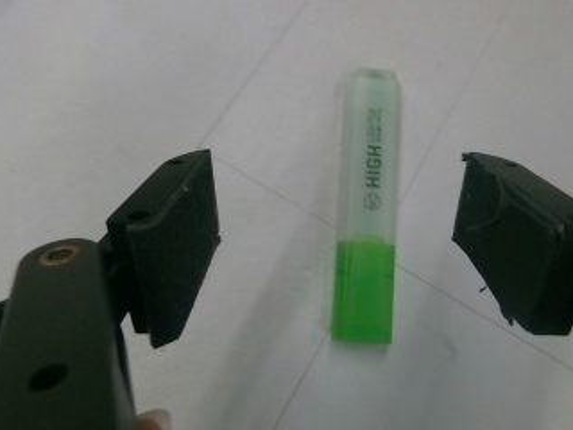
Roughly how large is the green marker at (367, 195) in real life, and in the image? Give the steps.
Physical size ≈ 12.5 cm
Edges: (361, 340), (374, 70)
Size in pixels = √((374 - 361)² + (340 - 70)²) = 270 px
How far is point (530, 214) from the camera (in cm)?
8.2
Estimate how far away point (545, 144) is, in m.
0.186
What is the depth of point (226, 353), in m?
0.158
